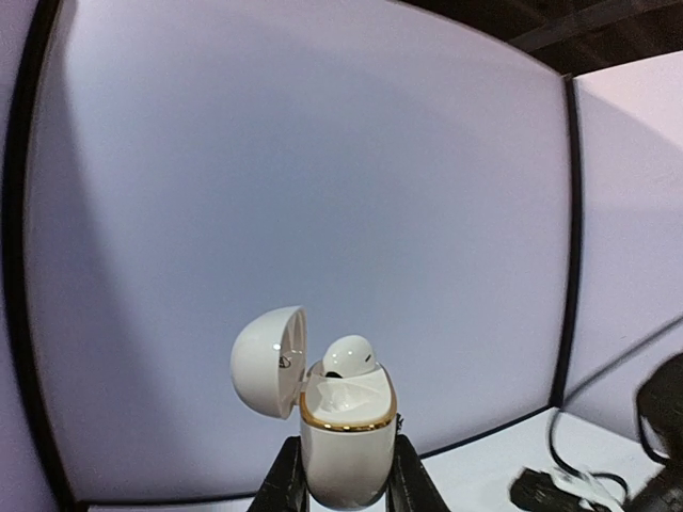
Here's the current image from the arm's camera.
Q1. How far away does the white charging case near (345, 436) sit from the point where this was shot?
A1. 0.069 meters

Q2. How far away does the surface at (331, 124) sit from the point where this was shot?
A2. 0.572 meters

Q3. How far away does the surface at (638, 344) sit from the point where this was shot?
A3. 0.651 meters

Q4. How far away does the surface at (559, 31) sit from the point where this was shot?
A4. 1.851 meters

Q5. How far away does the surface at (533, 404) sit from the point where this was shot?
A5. 0.841 meters

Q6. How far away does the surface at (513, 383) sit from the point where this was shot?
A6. 0.796 meters

